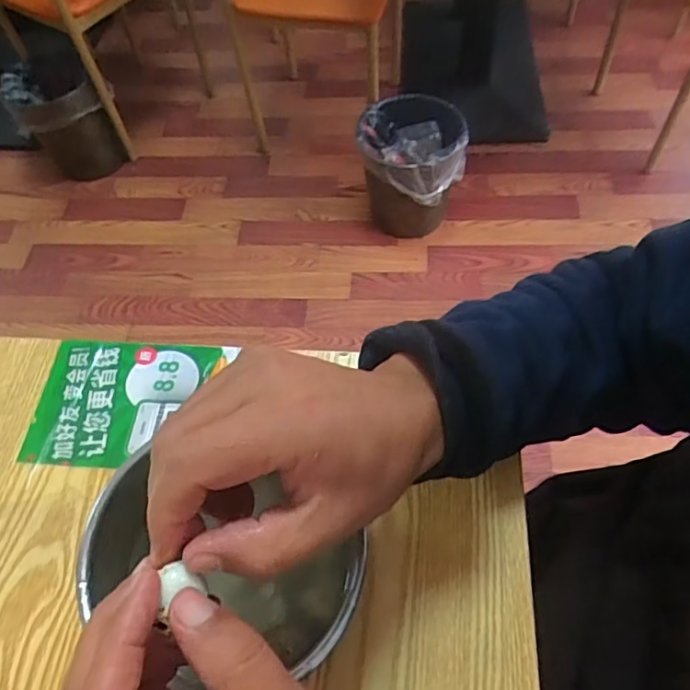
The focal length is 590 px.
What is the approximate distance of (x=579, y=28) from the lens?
196.8cm

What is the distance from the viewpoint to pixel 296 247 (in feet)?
4.910

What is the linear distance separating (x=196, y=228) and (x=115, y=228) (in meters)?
0.209

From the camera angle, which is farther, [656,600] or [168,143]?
[168,143]

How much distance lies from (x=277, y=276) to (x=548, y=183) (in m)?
0.769

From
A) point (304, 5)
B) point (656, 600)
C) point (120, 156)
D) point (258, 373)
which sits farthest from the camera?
point (120, 156)

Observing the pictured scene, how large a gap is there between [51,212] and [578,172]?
4.590ft

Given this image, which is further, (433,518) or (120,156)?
(120,156)

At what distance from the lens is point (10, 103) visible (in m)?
1.369

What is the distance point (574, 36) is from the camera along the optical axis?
196.5cm

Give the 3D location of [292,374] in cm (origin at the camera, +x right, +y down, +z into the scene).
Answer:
(-2.1, 1.2, 23.5)

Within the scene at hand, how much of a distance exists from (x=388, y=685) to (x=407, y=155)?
1197 millimetres

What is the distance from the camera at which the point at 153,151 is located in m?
1.642

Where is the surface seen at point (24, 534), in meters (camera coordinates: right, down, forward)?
(-0.207, 0.123, 0.381)

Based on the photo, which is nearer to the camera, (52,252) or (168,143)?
(52,252)

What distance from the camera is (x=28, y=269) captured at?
1456 mm

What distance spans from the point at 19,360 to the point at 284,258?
41.36 inches

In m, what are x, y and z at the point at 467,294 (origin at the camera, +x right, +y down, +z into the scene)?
(0.293, -0.120, 1.407)

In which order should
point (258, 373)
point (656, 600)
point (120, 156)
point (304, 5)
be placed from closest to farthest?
point (258, 373) < point (656, 600) < point (304, 5) < point (120, 156)

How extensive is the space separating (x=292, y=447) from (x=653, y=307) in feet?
0.777

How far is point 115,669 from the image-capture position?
191mm

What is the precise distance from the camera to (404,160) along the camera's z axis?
1.347 meters

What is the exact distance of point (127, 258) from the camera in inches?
57.40
